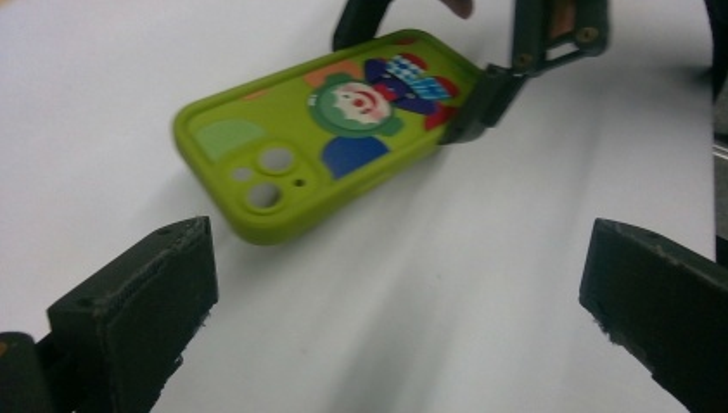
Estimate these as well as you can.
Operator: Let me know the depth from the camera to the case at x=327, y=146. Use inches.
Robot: 6.3 inches
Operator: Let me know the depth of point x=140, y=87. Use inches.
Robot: 9.6 inches
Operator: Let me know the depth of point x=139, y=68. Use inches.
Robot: 10.0 inches
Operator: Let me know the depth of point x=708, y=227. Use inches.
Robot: 8.4 inches
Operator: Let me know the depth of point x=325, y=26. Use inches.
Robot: 11.3 inches
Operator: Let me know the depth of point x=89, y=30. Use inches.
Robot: 10.7 inches
